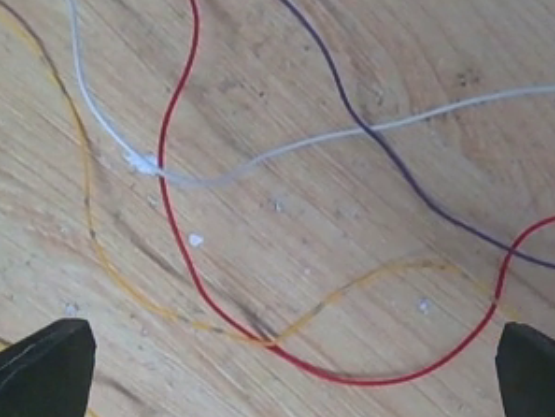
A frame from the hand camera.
In terms of distance to the camera, which is greater: pixel x=4, y=402 or pixel x=273, y=292?

pixel x=273, y=292

From this vantage point, how far off is pixel x=70, y=333?

0.138 m

How far is pixel x=94, y=120 from me, looking through this camera?

0.295 m

Can you tell how far pixel x=116, y=386 is from the camera?

0.285 m

From the camera, how far is pixel x=335, y=258?

0.287 m

Is pixel x=408, y=42 out past 0.2 m from the camera? True or false?

true

Pixel x=70, y=333 from pixel x=116, y=386, distance?

0.157 m

Estimate the real-world distance between pixel x=273, y=292 and pixel x=335, y=258.

0.027 m

